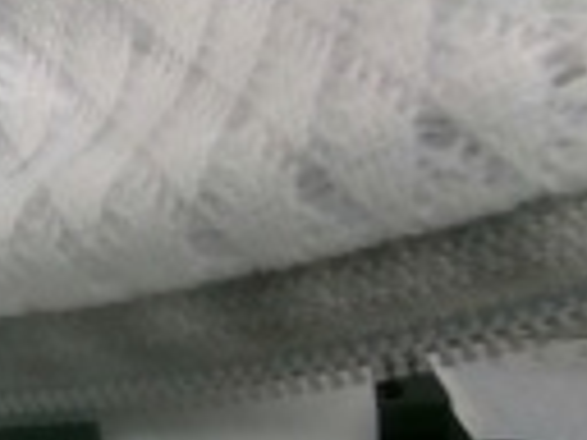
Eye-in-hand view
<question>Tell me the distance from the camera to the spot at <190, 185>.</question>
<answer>Around 2.7 in.</answer>
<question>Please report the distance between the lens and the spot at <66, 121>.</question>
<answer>Around 3.0 in.</answer>
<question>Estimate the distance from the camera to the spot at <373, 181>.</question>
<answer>Around 2.6 in.</answer>
